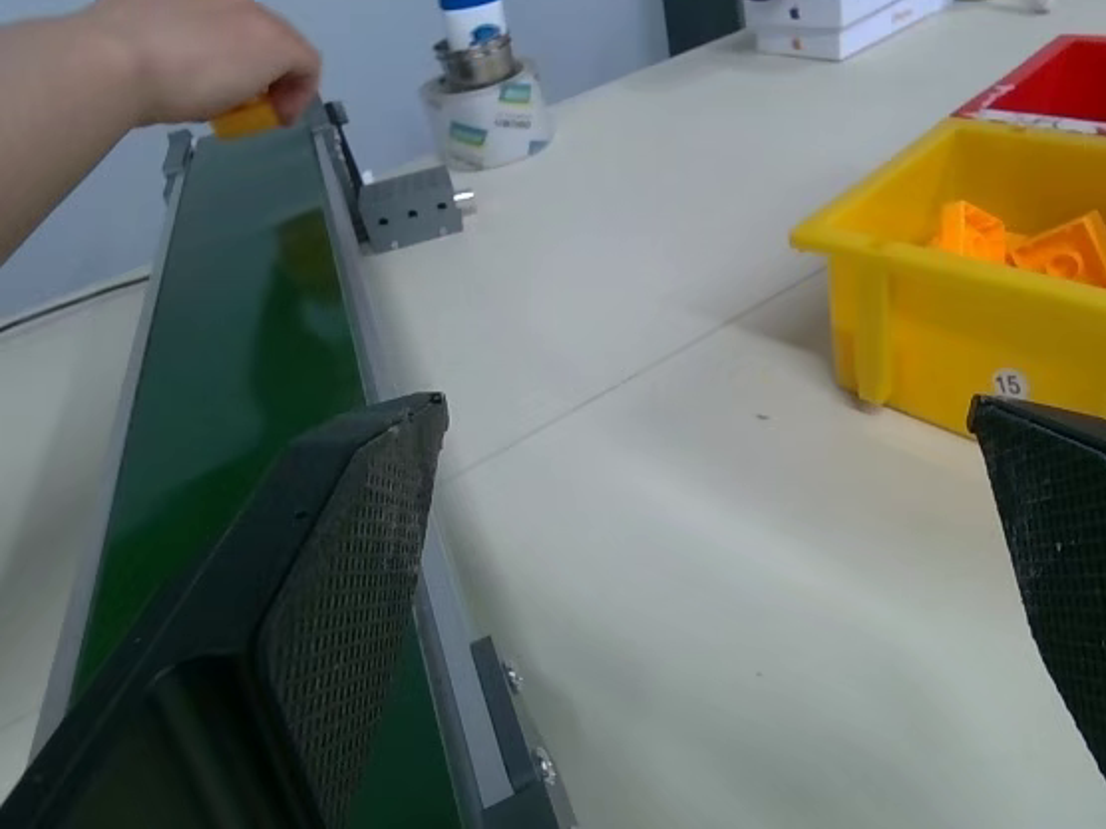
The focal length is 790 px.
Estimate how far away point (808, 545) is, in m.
0.258
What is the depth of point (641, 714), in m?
0.218
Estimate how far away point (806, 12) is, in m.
0.654
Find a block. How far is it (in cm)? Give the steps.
Position in the image: (249, 118)
Opposite edges: (216, 135), (274, 109)
Apparent span = √((274 - 216)² + (135 - 109)²) = 64 px
True span ≈ 3.2 cm
Distance = focal length · true span / apparent span = 790 · 3.2 / 64 = 39.5 cm
